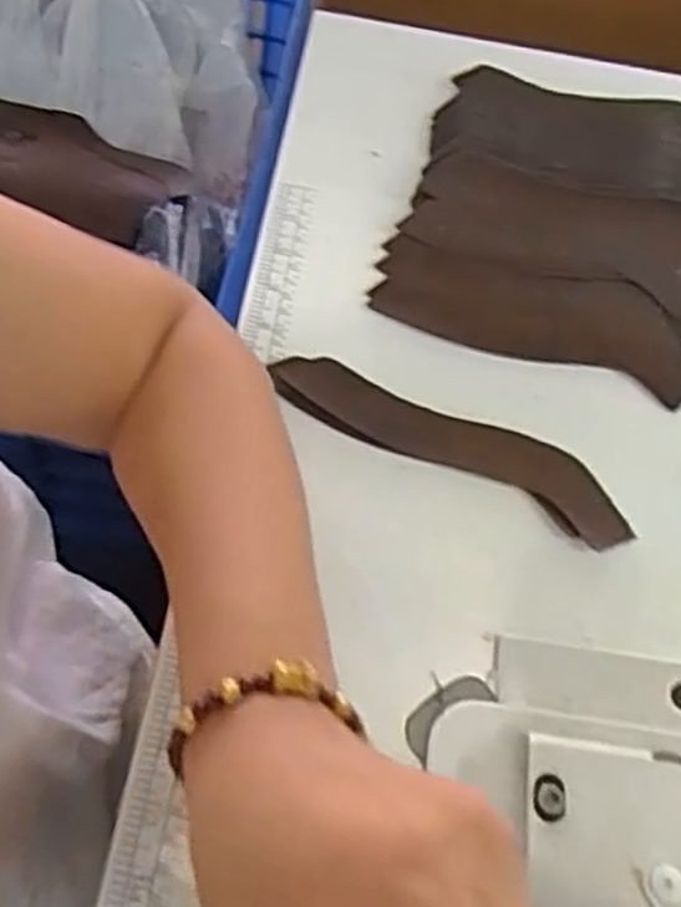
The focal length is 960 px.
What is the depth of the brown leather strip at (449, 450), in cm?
47.1
